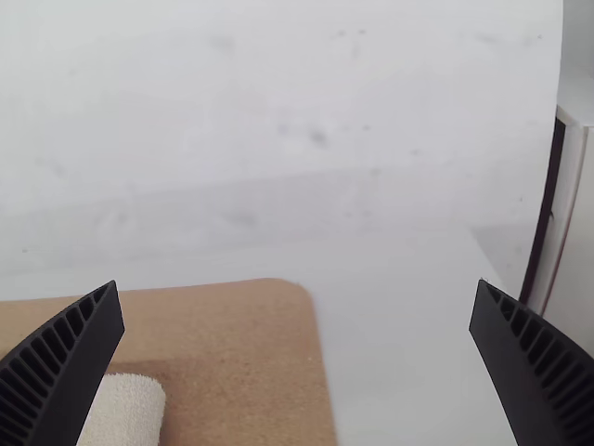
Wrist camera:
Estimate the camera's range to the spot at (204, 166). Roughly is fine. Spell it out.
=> thirty inches
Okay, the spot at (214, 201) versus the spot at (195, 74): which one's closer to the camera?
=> the spot at (195, 74)
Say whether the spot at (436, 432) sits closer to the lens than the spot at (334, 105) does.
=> yes
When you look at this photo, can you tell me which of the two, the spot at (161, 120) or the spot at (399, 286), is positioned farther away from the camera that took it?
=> the spot at (161, 120)
